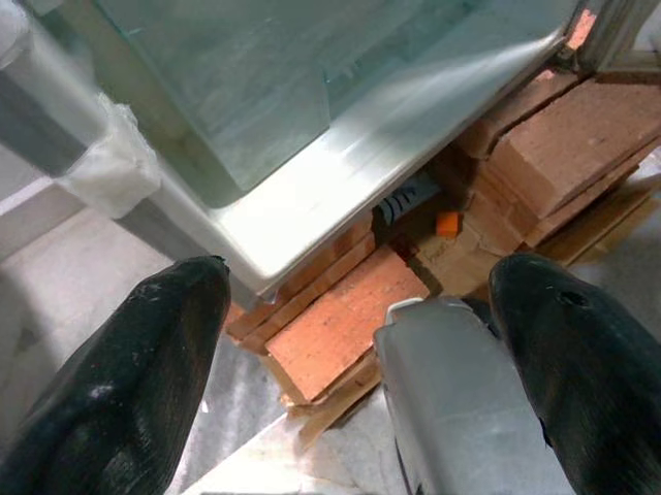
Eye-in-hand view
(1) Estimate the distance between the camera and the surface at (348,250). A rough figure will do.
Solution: approx. 468 mm
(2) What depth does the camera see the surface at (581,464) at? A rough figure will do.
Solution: approx. 66 mm
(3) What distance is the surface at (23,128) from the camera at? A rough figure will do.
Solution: approx. 132 mm
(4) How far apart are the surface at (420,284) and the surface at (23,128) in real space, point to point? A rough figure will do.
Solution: approx. 444 mm
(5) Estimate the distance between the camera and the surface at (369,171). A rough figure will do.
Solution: approx. 381 mm
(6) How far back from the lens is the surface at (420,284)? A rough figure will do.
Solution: approx. 517 mm
